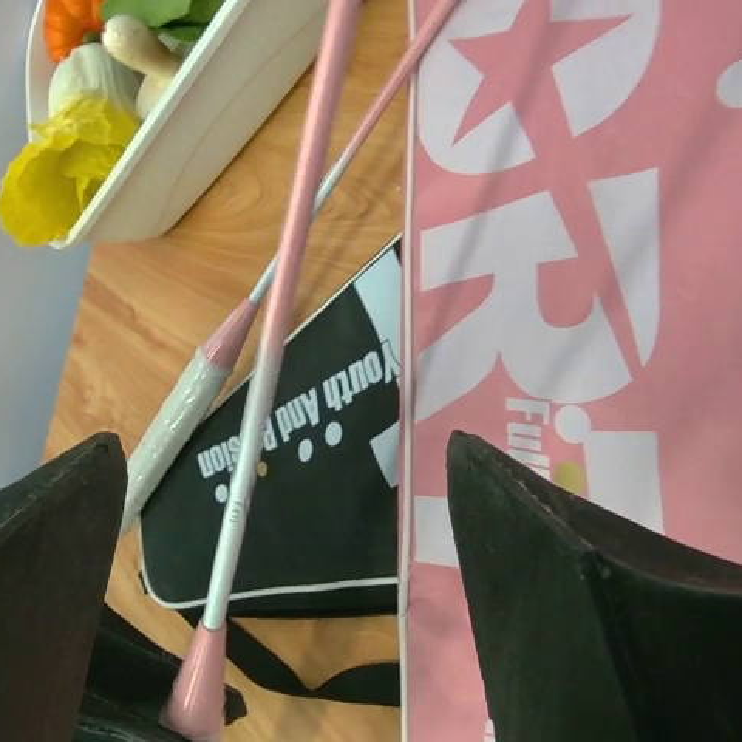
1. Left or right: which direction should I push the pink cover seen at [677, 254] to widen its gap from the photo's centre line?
Right.
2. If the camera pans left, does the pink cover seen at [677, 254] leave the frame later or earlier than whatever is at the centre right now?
Earlier.
